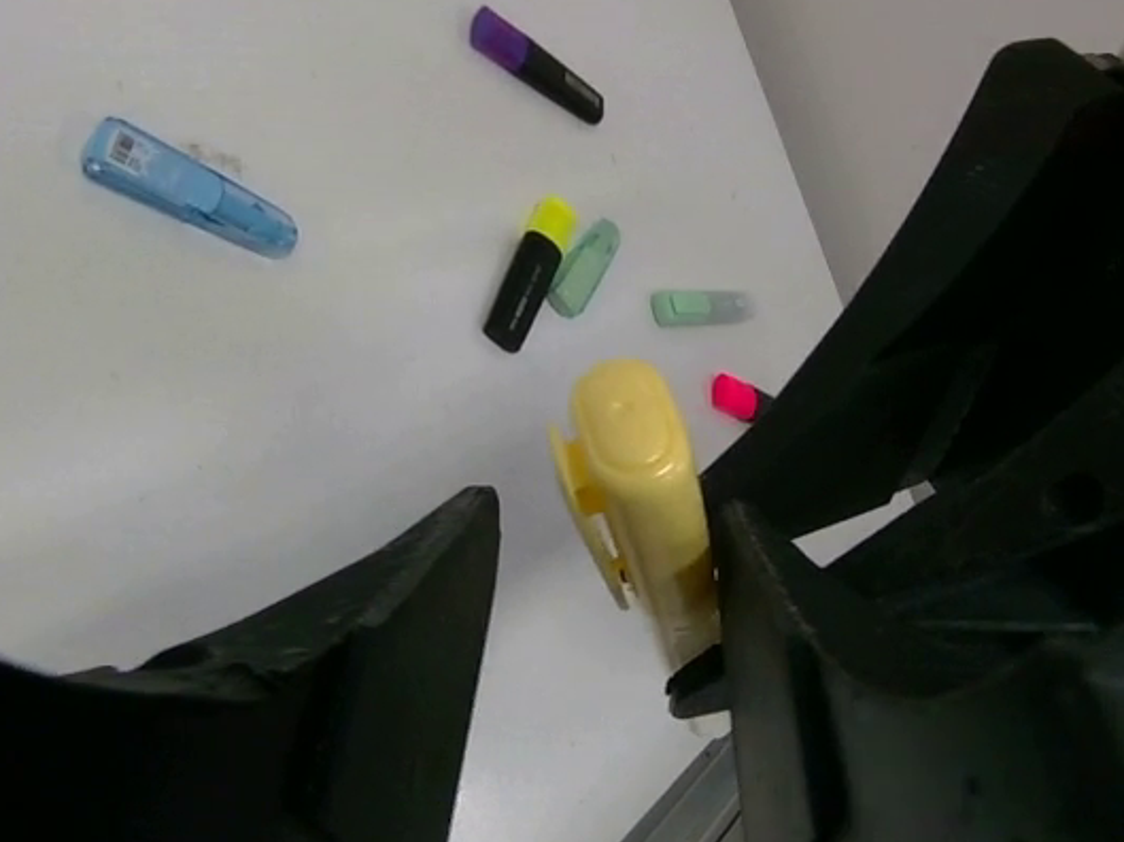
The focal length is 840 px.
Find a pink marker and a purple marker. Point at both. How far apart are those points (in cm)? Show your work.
Pink marker: pixel (736, 398), depth ≈ 59.5 cm
Purple marker: pixel (496, 37), depth ≈ 49.9 cm
Gap in the image plane ≈ 26.5 cm
Depth gap = 59.5 - 49.9 = 9.6 cm
Straight-line distance = √(gap in the image plane² + depth gap²) = √(26.5² + 9.6²) = 28.2 cm
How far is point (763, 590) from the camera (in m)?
0.10
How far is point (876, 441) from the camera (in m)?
0.17
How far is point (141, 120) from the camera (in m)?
0.34
